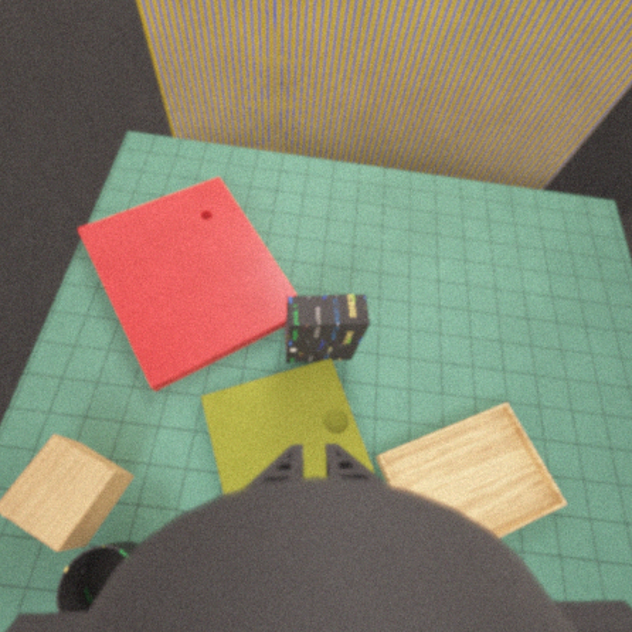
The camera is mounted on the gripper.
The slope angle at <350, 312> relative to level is 0°.
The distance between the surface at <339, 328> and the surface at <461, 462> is 156 millimetres.
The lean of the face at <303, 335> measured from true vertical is 0°.
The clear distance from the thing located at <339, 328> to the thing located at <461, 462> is 85 millimetres.
